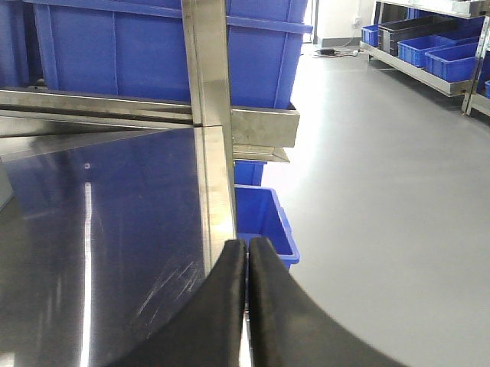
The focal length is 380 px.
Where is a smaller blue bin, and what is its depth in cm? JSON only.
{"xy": [452, 64], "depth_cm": 277.6}
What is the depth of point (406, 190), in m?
1.92
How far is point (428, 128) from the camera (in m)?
2.60
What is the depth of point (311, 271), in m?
1.43
